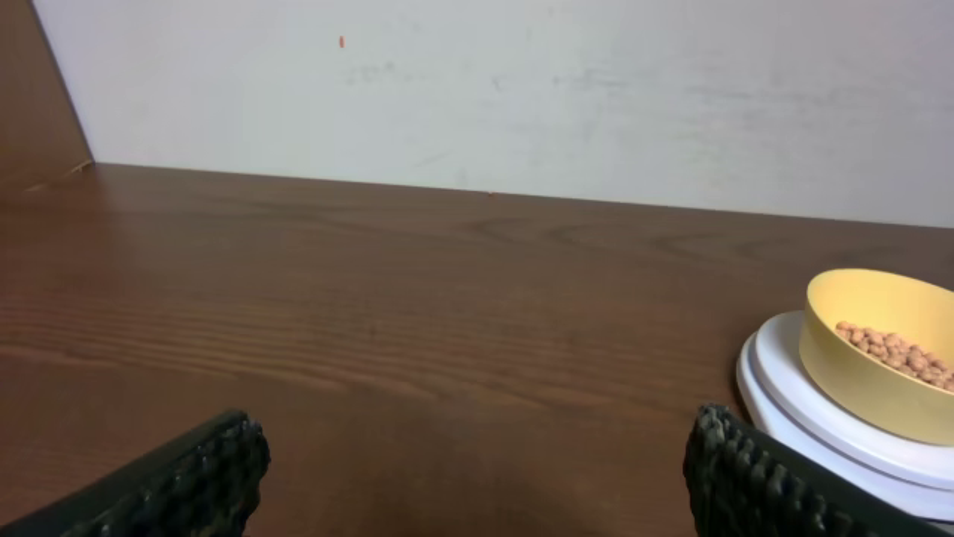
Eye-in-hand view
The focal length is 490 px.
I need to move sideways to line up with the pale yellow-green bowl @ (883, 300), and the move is 274 millimeters right.
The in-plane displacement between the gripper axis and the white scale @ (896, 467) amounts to 223 millimeters right and 136 millimeters down.
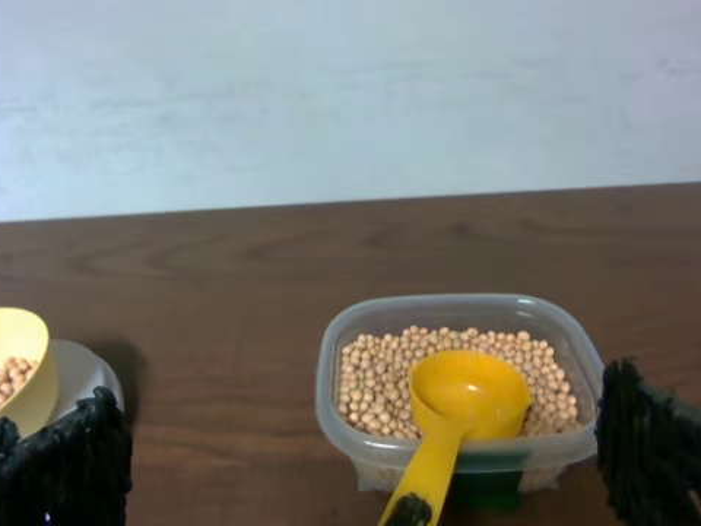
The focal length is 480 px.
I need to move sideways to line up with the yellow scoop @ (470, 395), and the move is 74 millimeters right.
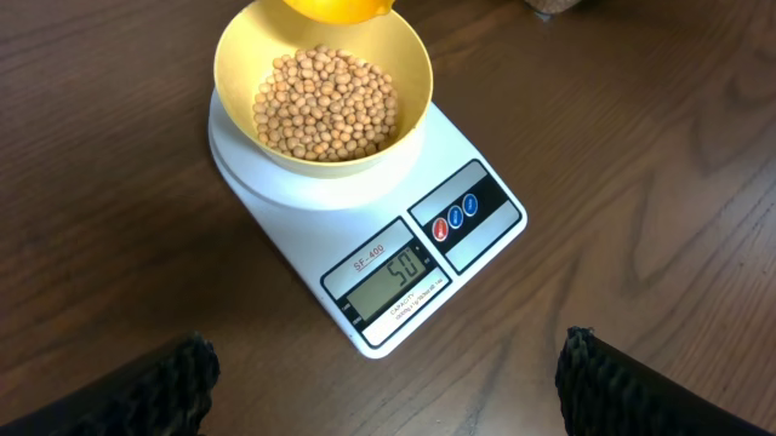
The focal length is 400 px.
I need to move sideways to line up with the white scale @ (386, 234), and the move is 3 millimeters left.
